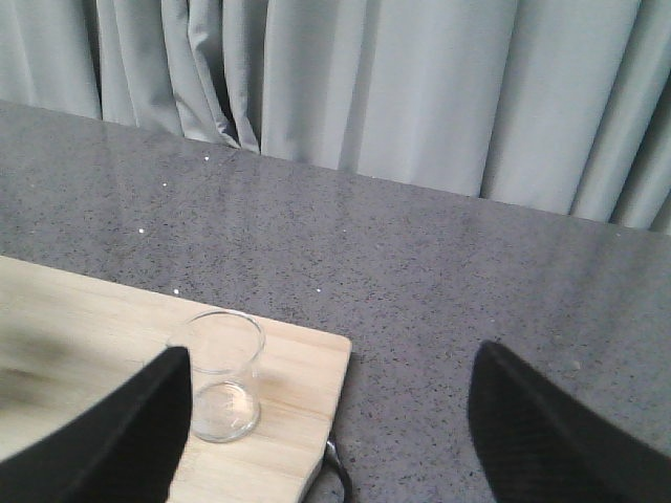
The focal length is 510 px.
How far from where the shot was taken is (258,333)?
0.993ft

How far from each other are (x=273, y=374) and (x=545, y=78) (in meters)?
0.450

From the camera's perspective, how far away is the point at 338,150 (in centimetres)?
68.1

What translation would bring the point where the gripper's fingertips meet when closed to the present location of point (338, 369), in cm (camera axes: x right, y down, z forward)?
(-0.2, 5.7, 23.7)

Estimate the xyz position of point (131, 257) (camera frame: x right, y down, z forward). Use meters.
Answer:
(-0.187, 0.015, 0.464)

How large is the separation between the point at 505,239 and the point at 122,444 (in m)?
0.538

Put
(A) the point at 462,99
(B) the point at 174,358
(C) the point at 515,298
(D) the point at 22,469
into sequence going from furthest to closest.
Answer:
1. (A) the point at 462,99
2. (C) the point at 515,298
3. (B) the point at 174,358
4. (D) the point at 22,469

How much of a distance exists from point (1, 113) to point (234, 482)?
652 millimetres

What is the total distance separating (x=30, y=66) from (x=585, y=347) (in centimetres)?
75.0

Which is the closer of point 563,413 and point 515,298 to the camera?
point 563,413

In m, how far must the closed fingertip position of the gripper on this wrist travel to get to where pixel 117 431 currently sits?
0.051

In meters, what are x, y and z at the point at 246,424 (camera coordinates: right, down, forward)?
(-0.055, 0.110, 0.307)

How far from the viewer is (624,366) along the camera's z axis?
0.417m

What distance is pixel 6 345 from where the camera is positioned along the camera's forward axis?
34.0cm

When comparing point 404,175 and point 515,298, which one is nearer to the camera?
point 515,298

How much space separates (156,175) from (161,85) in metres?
0.152

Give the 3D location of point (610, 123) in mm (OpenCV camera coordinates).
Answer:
(306, -132, 584)

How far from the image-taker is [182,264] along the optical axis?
0.464 metres

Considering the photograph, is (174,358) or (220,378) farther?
(220,378)

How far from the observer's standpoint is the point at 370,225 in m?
0.565

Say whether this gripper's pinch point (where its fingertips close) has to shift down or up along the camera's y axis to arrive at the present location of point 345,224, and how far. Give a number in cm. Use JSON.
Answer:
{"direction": "up", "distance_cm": 4.9}

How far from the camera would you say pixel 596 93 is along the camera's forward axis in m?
0.563

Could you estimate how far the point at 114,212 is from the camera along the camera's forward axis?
526mm

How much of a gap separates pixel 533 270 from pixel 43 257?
459 mm

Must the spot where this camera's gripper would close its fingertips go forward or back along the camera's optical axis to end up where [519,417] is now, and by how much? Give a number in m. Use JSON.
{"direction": "back", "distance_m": 0.024}

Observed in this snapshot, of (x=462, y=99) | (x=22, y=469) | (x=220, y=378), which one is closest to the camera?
(x=22, y=469)

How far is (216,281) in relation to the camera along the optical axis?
1.474 ft
